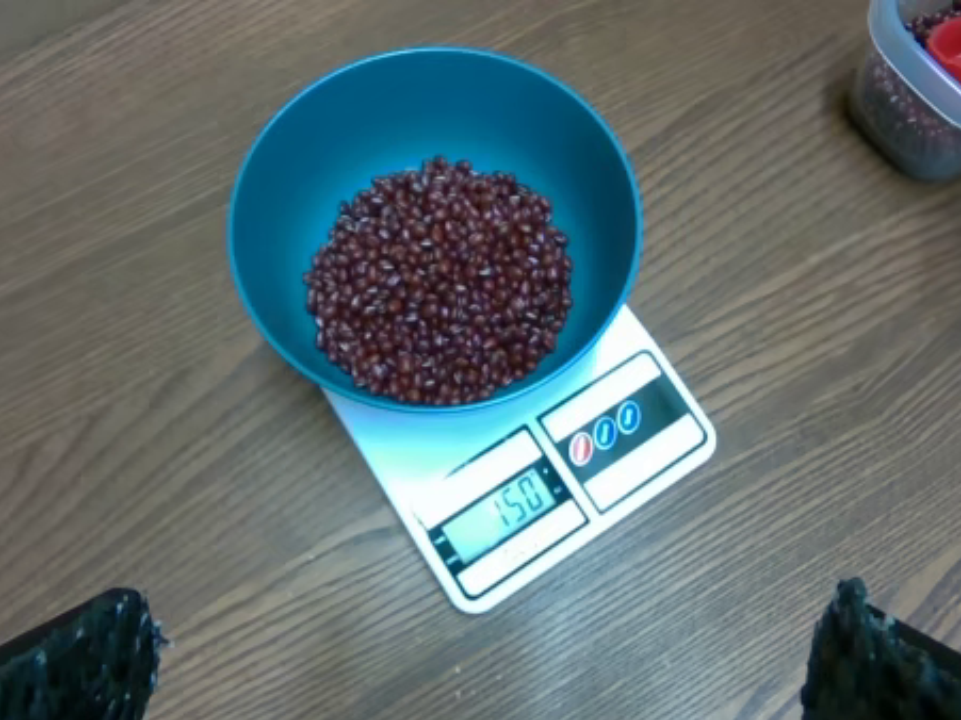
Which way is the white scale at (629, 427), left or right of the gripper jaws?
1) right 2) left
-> 1
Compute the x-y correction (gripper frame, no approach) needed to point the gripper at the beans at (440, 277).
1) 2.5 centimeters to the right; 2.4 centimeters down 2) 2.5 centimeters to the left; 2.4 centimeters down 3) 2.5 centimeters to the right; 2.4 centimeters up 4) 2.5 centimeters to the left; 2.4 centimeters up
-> 2
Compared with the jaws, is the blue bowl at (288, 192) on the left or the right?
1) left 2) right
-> 1
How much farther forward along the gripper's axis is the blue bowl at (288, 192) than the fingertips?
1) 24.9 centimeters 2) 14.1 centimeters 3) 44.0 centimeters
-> 1
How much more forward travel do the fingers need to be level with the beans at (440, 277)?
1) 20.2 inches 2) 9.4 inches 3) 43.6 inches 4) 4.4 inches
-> 2
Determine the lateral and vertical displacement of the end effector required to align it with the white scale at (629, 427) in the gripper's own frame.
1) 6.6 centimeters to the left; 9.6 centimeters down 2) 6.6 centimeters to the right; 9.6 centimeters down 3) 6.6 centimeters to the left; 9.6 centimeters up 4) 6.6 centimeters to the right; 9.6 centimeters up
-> 2
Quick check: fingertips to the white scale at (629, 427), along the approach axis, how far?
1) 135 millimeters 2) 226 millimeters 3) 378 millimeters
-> 2
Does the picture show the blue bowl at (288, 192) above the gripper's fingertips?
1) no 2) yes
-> 2
